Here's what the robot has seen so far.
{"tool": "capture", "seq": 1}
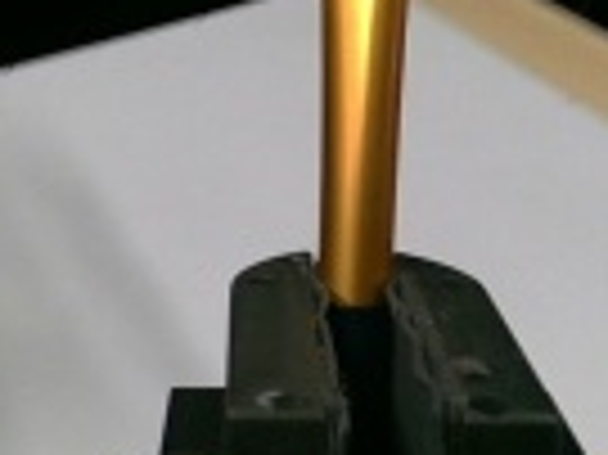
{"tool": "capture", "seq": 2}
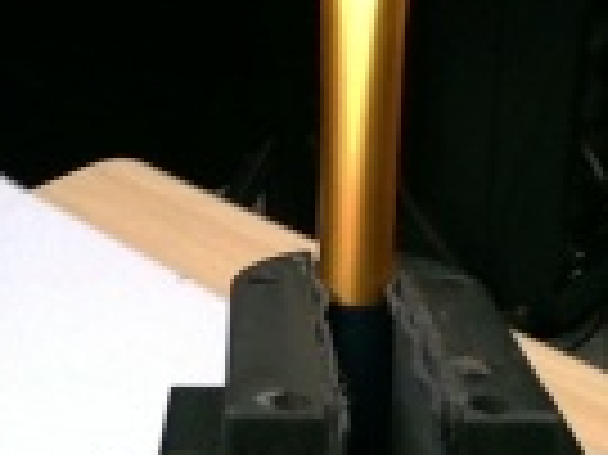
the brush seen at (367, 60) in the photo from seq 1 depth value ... 9 centimeters.
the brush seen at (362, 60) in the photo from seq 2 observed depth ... 9 centimeters.
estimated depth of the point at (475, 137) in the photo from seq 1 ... 49 centimeters.
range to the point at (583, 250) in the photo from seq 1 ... 42 centimeters.
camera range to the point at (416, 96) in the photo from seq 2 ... 147 centimeters.
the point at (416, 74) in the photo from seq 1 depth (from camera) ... 55 centimeters.
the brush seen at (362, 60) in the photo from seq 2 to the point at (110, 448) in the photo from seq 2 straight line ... 35 centimeters.
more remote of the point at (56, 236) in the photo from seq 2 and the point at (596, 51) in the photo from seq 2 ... The point at (596, 51) in the photo from seq 2.
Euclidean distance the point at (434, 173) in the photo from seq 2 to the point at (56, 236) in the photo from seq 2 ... 101 centimeters.
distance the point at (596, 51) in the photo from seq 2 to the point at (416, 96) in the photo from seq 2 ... 26 centimeters.
